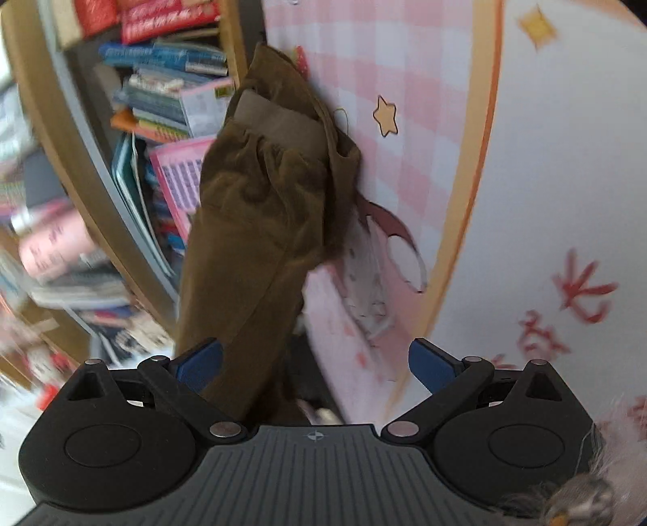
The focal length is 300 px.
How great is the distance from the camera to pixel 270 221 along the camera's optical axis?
0.256m

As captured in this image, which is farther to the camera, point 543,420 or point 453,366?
point 453,366

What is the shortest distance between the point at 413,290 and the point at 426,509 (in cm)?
20.7

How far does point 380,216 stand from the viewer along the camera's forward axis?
9.53 inches

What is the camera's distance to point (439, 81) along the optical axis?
11.9cm

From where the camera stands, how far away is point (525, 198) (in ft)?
0.334

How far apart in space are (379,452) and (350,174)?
8.62 inches

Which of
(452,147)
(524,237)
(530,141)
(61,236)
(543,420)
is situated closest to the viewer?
(543,420)

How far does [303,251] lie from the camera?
0.257 meters

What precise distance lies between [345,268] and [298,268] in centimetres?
13.8

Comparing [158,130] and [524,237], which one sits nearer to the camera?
[524,237]

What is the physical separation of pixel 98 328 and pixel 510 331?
76.7cm

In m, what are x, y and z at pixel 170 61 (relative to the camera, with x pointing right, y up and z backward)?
(-0.214, 0.314, -0.339)

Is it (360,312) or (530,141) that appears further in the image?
(360,312)

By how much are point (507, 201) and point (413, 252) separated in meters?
0.101

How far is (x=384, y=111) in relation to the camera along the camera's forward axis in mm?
176

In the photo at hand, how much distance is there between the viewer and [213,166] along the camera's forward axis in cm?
26.2

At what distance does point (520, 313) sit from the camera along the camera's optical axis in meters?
0.125

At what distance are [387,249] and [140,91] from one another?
429mm

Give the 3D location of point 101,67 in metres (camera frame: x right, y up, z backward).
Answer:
(-0.363, 0.349, -0.334)

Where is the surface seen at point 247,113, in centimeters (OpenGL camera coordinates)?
(-6.0, 14.3, -24.8)

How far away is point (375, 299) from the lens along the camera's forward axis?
319mm

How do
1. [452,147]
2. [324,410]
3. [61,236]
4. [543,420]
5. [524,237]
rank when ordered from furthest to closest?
1. [324,410]
2. [61,236]
3. [452,147]
4. [524,237]
5. [543,420]
